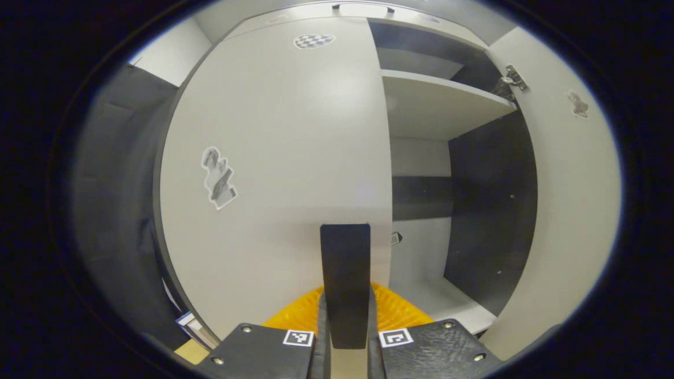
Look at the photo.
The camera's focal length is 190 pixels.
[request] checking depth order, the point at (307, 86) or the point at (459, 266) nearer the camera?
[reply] The point at (307, 86).
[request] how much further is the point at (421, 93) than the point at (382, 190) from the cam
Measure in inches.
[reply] 2.7 inches.
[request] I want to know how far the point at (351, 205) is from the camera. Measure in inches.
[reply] 5.5 inches.
